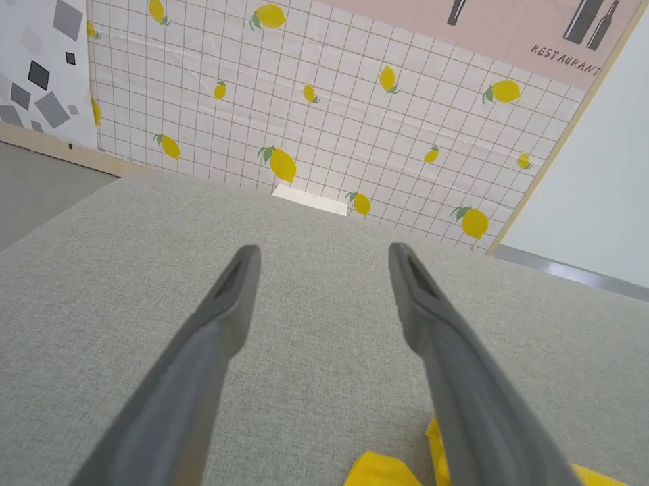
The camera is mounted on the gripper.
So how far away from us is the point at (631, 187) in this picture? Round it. 105 cm from the camera.
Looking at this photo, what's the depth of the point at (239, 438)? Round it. The point at (239, 438) sits about 21 cm away.
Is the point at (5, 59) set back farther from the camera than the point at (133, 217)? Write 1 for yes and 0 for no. 1
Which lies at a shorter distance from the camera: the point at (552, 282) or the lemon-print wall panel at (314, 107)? Should be the point at (552, 282).
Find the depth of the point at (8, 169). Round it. 92 cm.
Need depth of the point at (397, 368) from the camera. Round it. I'd say 27 cm.
